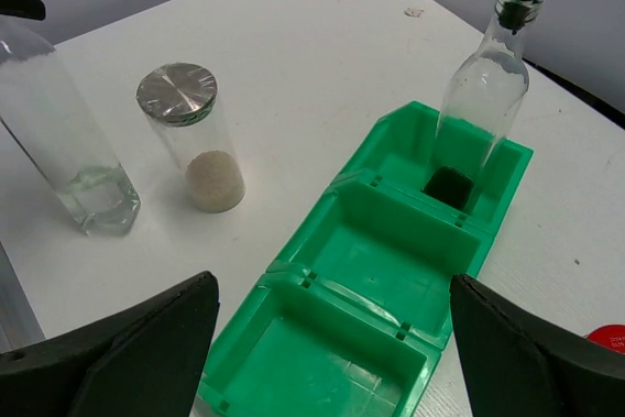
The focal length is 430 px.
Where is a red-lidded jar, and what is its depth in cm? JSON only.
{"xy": [622, 338], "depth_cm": 29.2}
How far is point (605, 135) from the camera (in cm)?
56.9
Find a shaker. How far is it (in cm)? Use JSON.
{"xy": [179, 100], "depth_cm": 36.9}
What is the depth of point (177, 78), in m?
0.382
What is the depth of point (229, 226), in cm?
48.4
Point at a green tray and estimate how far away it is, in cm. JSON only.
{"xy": [326, 357], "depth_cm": 41.2}
